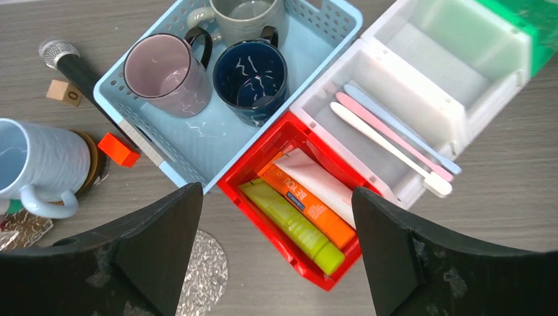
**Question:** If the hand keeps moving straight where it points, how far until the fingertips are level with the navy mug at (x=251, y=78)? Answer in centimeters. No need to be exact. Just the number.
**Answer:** 25

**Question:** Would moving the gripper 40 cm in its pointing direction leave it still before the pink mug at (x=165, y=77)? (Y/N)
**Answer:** N

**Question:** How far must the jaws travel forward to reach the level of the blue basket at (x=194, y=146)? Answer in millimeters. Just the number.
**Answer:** 197

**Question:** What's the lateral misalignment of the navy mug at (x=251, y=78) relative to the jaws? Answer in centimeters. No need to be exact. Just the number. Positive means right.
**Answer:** -4

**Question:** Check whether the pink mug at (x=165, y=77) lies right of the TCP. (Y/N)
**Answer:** N

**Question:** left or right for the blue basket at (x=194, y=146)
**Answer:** left

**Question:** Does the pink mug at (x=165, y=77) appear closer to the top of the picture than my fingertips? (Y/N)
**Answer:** Y

